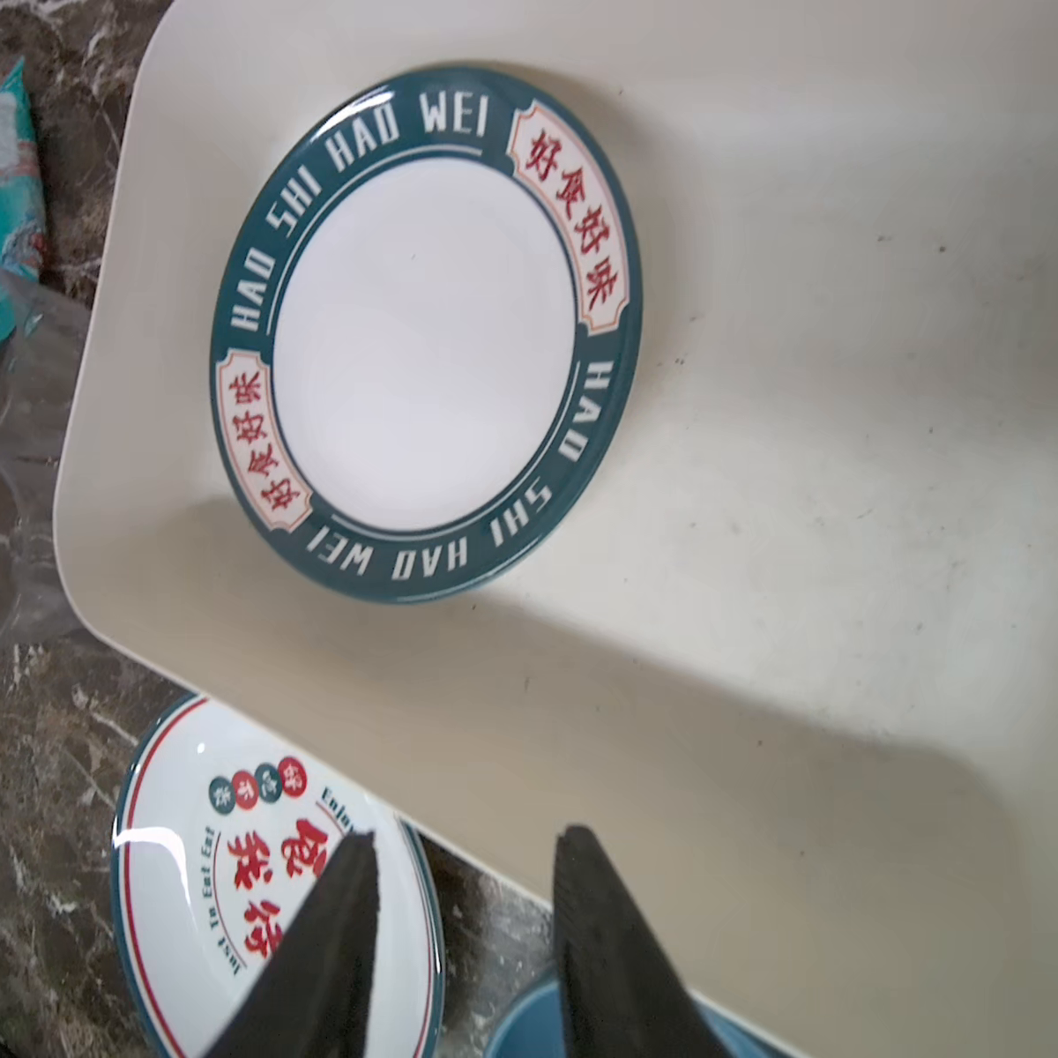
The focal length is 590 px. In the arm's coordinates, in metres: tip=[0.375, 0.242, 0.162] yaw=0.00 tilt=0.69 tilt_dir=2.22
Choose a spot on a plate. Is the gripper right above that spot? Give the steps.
Plate: pixel (428, 310)
Where the gripper would land: (632, 691)
Error right in the image: about -0.077 m
Error up in the image: about 0.144 m
Image right, in the arm's axes = (cos(yaw), sin(yaw)) = (cos(0.00), sin(0.00)) = (1.000, 0.000)
Image up, in the arm's axes = (-sin(yaw), cos(yaw)) = (0.000, 1.000)
Move = error right * image right + error up * image up = -0.077 * (1.000, 0.000) + 0.144 * (0.000, 1.000) = (-0.077, 0.144) m
New position = tip + move = (0.375, 0.242) + (-0.077, 0.144) = (0.298, 0.386) m
Length of the move = sqrt((-0.077)^2 + 0.144^2) = 0.163 m
Lined up (within 0.02 m)? 0.163 >= 0.02, so no
